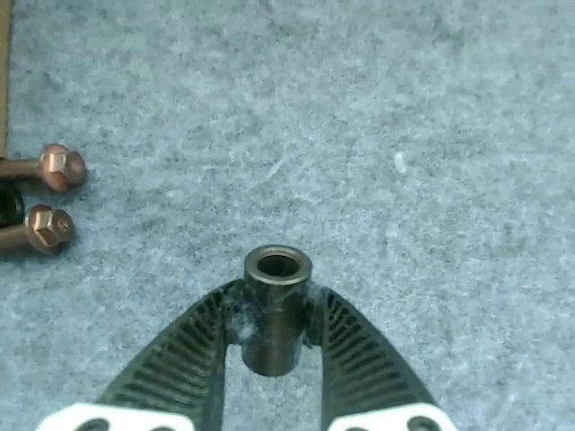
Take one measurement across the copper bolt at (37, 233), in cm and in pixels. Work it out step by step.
True span: about 1.8 cm
Opposite edges: (36, 249), (40, 205)
Span in the image = sqrt((40 - 36)^2 + (249 - 205)^2) = 44 px
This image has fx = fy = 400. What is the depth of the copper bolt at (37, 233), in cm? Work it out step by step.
Depth = focal length * true span / span in the image = 400 * 1.8 / 44 = 16.4 cm
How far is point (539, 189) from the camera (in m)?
0.169
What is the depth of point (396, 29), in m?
0.180
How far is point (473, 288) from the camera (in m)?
0.166
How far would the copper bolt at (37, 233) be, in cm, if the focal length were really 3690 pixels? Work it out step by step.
Depth = focal length * true span / span in the image = 3690 * 1.8 / 44 = 151.0 cm
